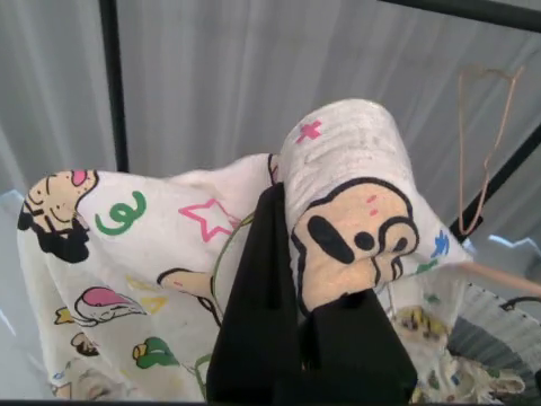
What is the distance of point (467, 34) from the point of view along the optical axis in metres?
1.065

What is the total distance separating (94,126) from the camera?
127.3 cm

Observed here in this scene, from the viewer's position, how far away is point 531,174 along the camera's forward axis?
57.98 inches

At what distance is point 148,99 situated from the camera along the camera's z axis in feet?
3.934

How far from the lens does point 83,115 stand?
1.238 meters

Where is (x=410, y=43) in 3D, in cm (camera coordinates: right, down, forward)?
(41.2, -46.9, 108.9)

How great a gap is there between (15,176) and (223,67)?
934 millimetres

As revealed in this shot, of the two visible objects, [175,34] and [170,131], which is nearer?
[175,34]

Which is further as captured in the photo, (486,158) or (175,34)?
(486,158)

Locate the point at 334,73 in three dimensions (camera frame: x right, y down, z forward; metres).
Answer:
(0.200, -0.407, 1.163)

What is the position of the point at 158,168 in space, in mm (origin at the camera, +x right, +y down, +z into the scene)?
(-440, -134, 1421)

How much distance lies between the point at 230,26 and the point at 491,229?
150.6 centimetres

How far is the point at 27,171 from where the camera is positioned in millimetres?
1354

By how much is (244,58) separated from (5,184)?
1077 millimetres

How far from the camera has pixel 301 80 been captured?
1176 mm

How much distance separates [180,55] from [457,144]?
1016 mm

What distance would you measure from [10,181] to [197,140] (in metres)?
0.775

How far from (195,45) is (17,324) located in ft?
3.399

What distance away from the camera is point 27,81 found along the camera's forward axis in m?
1.125

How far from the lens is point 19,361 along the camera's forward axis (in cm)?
106.0

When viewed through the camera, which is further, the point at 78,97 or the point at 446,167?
the point at 446,167
